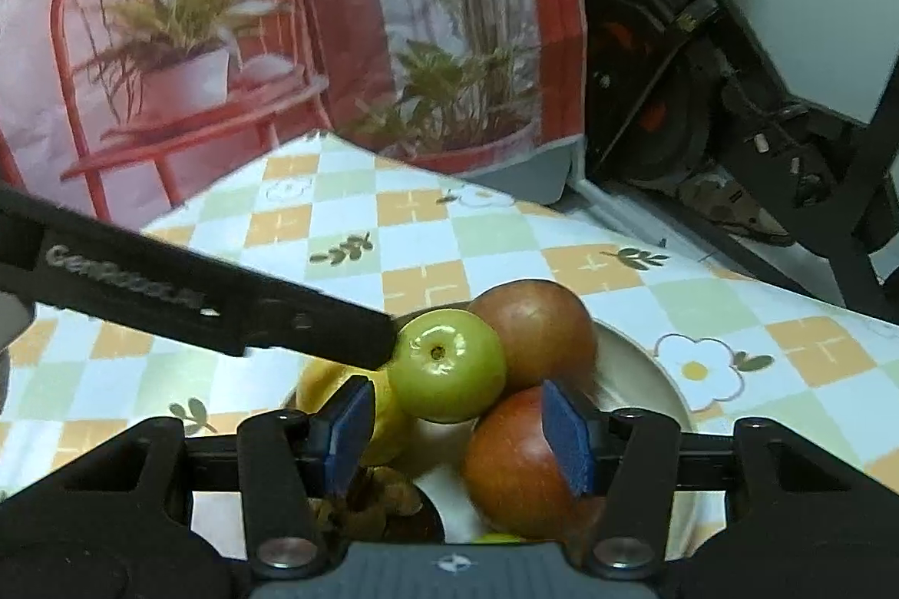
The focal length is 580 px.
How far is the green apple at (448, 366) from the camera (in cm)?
22.4
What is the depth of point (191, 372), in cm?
32.4
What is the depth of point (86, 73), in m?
0.688
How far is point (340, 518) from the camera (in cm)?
17.6
